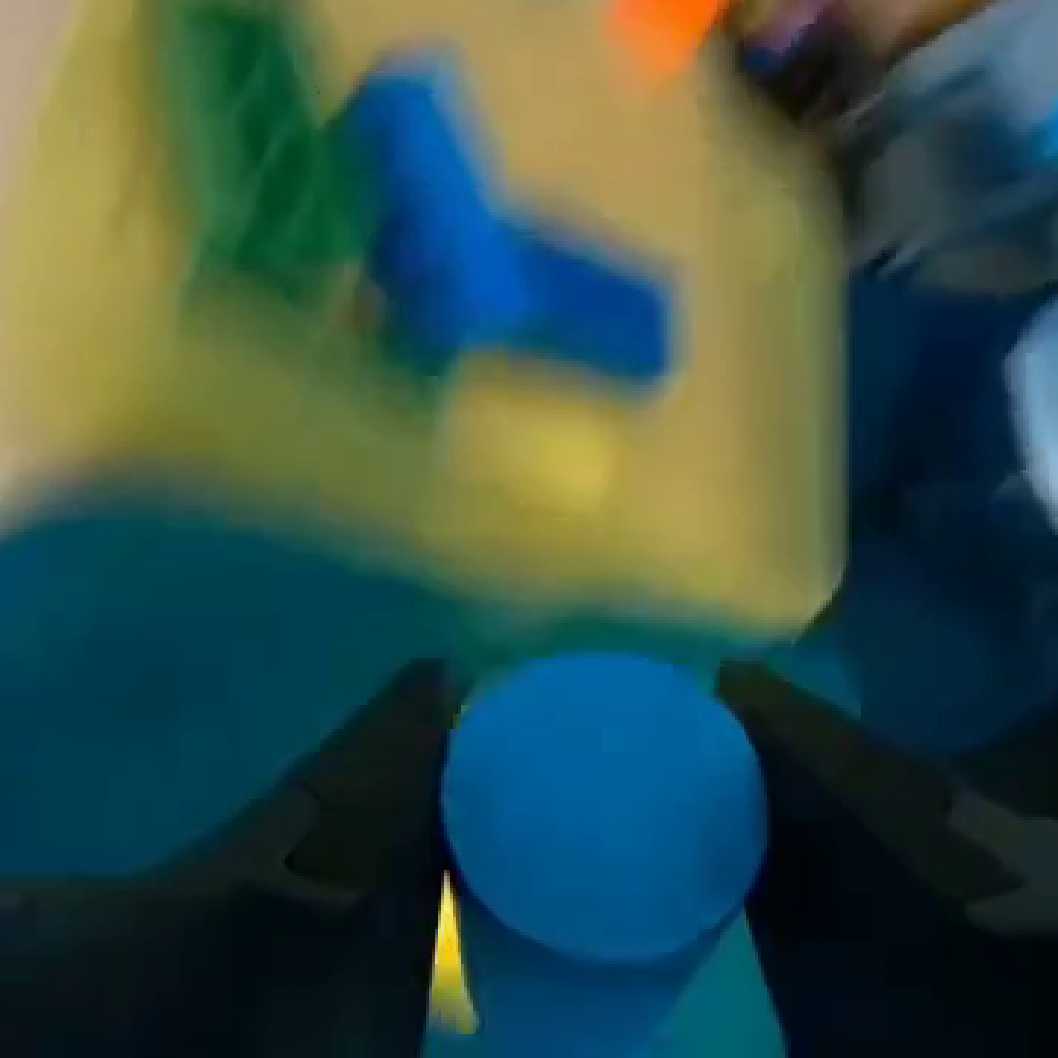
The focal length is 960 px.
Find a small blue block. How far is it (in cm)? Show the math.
Position in the image: (601, 304)
Edges: (575, 363), (610, 257)
Size in the image = sqrt((610 - 575)^2 + (363 - 257)^2) = 112 px
Real size ≈ 3.0 cm
Depth = focal length * real size / size in the image = 960 * 3.0 / 112 = 25.7 cm
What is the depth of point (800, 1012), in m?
0.080
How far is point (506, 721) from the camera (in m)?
0.087
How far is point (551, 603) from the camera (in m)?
0.253
